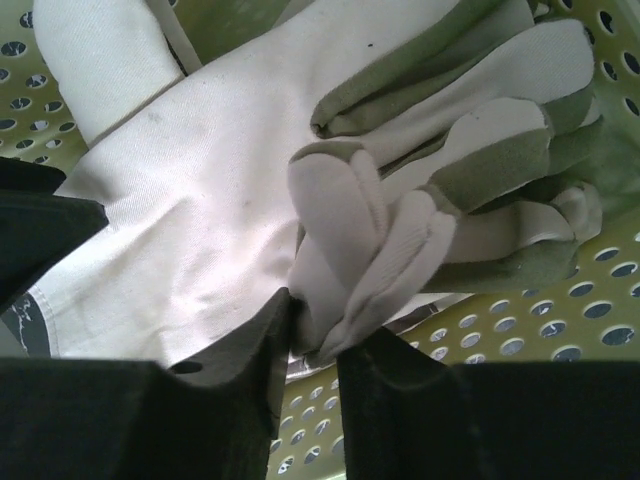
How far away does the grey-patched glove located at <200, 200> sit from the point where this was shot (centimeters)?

It's 16.5 centimeters away.

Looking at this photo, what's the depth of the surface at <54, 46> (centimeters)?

Approximately 13.2 centimeters.

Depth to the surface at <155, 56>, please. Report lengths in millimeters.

Roughly 138 millimeters from the viewpoint.

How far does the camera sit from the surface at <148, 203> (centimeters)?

Estimated at 16.5 centimeters.

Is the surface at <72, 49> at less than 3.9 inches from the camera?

No.

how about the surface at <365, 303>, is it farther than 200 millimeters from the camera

No.

